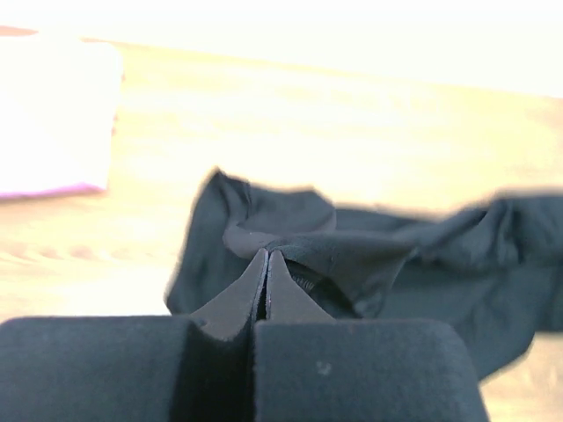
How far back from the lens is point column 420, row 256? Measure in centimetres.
About 38.0 centimetres.
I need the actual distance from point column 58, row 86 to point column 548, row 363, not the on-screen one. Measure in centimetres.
Best guess: 61.3 centimetres.
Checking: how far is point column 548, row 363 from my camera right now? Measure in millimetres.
Maybe 371 millimetres.
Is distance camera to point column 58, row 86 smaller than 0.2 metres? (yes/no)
no
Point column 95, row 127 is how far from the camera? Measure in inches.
It's 15.1 inches away.
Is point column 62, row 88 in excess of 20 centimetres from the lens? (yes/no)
yes
